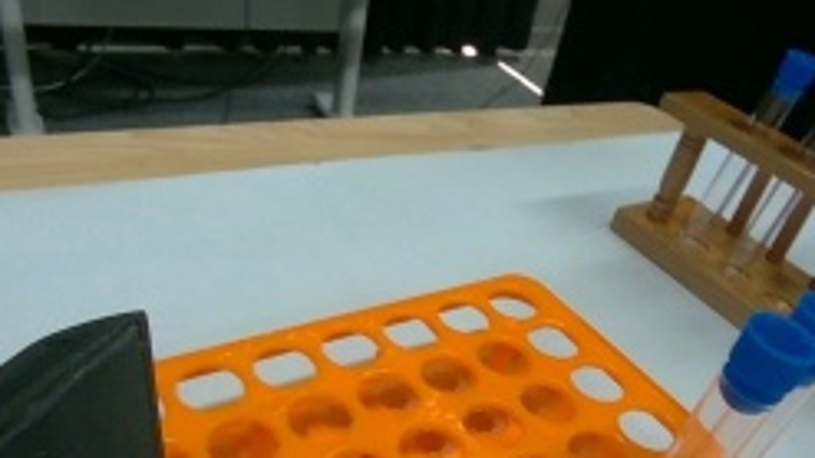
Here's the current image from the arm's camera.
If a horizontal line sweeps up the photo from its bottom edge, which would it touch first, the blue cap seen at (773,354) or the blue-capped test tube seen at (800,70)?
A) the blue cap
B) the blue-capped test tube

A

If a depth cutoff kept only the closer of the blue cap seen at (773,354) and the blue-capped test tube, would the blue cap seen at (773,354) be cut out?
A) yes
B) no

B

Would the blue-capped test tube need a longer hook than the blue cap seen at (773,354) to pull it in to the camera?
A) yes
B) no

A

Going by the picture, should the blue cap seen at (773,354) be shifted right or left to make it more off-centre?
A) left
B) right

B

